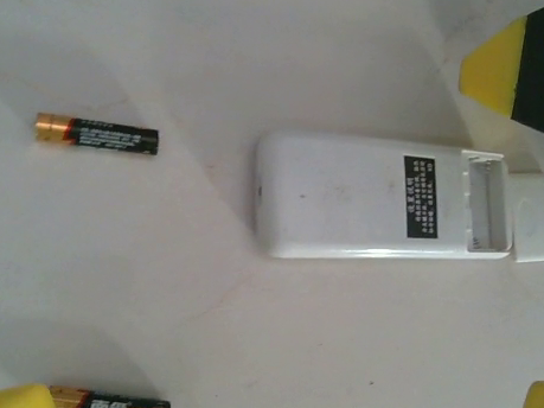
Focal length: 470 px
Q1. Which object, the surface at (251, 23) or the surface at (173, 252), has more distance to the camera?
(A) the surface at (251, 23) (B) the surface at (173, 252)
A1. (A)

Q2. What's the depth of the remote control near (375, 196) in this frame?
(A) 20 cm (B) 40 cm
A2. (A)

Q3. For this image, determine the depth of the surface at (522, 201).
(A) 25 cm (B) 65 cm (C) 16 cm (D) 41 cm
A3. (A)

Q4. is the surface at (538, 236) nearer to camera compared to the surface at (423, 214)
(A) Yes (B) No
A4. (B)

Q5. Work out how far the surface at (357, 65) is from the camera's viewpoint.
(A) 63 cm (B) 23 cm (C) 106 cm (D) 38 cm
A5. (B)

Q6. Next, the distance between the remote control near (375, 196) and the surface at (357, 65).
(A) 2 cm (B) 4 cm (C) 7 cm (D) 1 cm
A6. (C)

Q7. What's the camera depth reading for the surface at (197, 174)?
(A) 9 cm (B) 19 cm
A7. (B)

